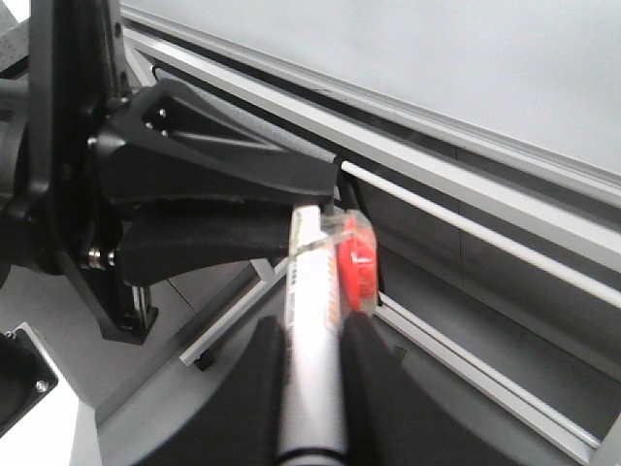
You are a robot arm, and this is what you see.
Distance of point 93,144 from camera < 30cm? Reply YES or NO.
YES
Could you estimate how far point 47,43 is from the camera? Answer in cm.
14.1cm
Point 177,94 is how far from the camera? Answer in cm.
16.1cm
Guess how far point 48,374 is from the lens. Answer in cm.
37.8cm
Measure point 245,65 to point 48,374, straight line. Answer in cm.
34.6cm
